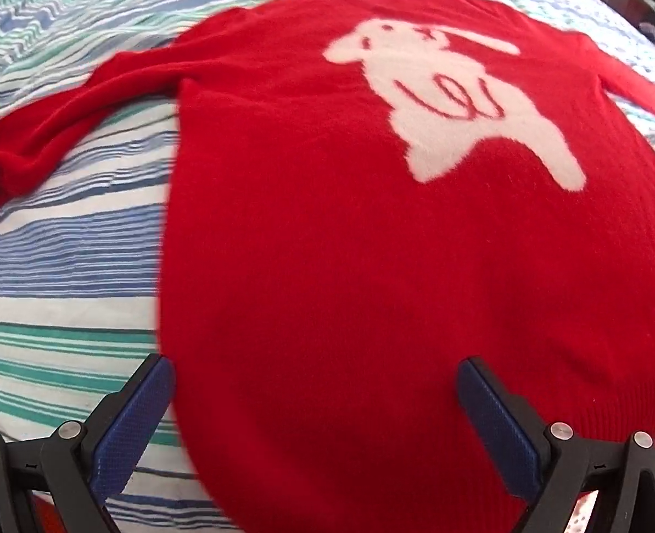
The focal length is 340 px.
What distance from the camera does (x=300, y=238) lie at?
13.8 centimetres

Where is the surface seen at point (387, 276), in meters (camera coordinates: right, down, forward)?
(0.023, 0.004, 0.130)

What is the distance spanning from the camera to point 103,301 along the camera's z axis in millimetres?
130

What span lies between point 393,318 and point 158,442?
4.22 inches

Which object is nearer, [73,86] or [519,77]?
[519,77]

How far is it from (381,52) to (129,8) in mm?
419

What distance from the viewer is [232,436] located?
108 millimetres

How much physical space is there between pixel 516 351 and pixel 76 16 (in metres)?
0.758

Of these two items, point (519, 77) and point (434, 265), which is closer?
point (434, 265)

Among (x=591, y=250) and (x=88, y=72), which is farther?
(x=88, y=72)

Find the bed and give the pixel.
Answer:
(15, 293)

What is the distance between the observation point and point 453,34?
0.769 feet

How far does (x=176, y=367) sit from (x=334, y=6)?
330 millimetres

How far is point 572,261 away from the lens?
12.9cm

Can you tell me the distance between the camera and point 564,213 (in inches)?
5.49

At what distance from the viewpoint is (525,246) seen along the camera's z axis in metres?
0.133

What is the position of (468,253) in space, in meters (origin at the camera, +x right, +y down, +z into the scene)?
(0.059, -0.005, 0.133)

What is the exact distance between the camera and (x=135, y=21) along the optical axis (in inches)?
11.69
